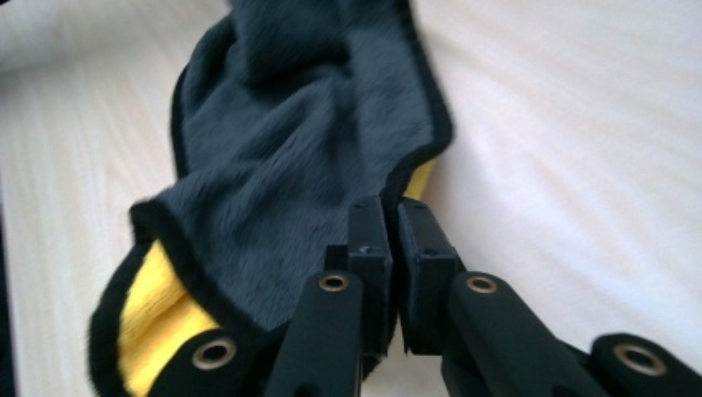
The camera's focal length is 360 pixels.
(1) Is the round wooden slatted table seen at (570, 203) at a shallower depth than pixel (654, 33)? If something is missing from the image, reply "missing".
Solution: missing
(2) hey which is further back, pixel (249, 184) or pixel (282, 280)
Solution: Pixel (249, 184)
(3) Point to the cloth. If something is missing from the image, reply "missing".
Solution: (315, 156)
